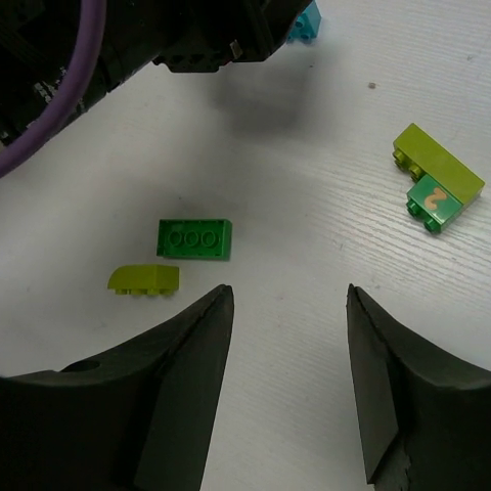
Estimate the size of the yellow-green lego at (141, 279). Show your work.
Actual span ≈ 5.5 cm
Endpoints: (109, 279), (178, 279)
Span in pixels = 178 − 109 = 69 px
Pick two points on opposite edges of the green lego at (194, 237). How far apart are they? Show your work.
Actual span ≈ 3.2 cm
Endpoints: (194, 220), (194, 258)
Span in pixels = 258 − 220 = 38 px
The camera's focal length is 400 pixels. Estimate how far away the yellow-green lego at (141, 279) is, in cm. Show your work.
Distance = focal length × actual span / span in pixels = 400 × 5.5 / 69 = 31.9 cm
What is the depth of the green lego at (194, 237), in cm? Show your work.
Distance = focal length × actual span / span in pixels = 400 × 3.2 / 38 = 33.7 cm
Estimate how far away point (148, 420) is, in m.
0.072
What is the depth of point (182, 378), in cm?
9.2
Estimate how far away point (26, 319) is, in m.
0.390
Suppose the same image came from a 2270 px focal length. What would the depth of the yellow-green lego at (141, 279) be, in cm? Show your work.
Distance = focal length × actual span / span in pixels = 2270 × 5.5 / 69 = 180.9 cm
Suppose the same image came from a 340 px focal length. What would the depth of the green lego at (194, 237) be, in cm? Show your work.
Distance = focal length × actual span / span in pixels = 340 × 3.2 / 38 = 28.6 cm
